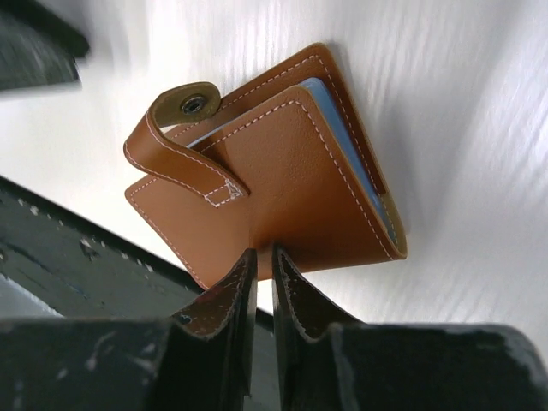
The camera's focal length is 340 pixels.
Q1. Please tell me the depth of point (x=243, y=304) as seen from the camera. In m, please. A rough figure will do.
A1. 0.09 m.

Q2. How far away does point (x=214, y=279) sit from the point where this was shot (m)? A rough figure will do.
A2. 0.16 m.

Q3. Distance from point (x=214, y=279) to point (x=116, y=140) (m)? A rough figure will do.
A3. 0.10 m.

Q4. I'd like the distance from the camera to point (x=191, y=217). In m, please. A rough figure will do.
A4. 0.14 m.

